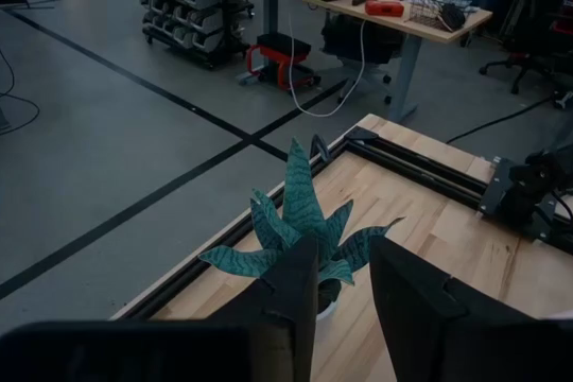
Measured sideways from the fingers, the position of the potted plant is 1 inch to the left.
